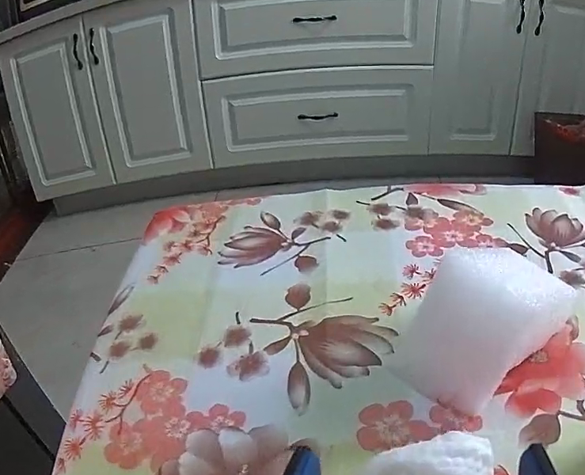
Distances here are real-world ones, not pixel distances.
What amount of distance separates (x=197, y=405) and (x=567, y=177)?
4.777ft

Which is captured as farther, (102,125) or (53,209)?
(53,209)

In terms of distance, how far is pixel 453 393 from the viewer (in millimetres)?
207

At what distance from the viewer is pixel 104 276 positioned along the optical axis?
1455 millimetres

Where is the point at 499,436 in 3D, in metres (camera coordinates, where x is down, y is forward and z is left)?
(0.089, 0.192, -0.091)

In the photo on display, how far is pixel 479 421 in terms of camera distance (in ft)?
0.660

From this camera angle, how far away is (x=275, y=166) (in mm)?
1688

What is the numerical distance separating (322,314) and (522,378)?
11.7 cm

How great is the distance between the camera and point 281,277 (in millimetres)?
311

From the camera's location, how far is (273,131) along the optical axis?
5.282 feet

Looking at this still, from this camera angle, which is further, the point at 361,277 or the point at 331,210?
the point at 331,210

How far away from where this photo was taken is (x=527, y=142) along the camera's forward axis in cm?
155.1

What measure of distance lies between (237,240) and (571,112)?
154.8 cm

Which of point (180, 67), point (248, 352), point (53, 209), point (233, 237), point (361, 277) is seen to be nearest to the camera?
point (248, 352)

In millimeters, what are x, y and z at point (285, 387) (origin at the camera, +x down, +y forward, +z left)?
(74, 237, 5)

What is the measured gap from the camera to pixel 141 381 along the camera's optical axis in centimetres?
25.4

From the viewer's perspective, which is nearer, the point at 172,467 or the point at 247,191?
the point at 172,467

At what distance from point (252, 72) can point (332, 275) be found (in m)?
1.327

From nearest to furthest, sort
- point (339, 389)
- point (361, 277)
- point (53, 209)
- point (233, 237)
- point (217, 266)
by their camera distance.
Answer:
point (339, 389) < point (361, 277) < point (217, 266) < point (233, 237) < point (53, 209)

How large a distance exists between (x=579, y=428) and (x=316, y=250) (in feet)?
0.658

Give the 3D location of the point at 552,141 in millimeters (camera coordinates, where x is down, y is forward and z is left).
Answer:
(-329, 1343, -773)

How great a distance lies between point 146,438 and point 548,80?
1627 millimetres

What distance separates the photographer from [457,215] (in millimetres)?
347
